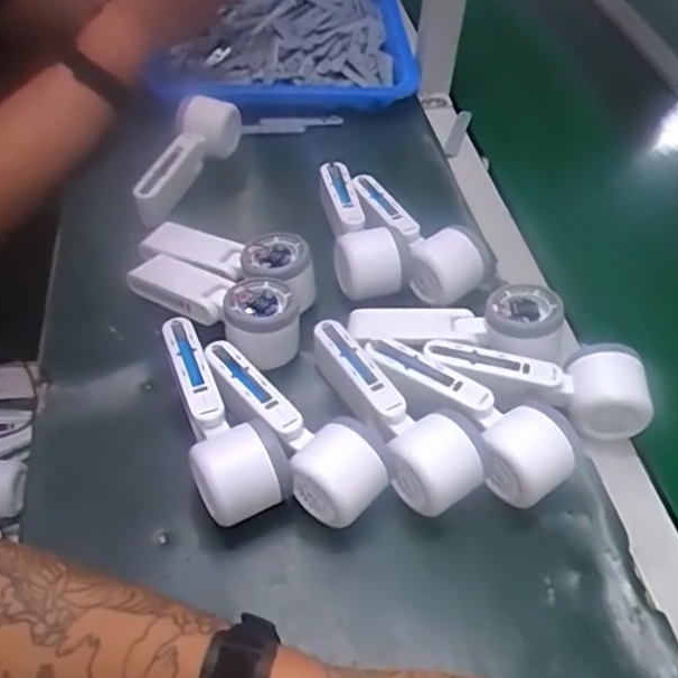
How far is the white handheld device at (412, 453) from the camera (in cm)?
52.6
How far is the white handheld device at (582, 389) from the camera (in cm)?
53.2
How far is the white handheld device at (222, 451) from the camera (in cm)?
51.2
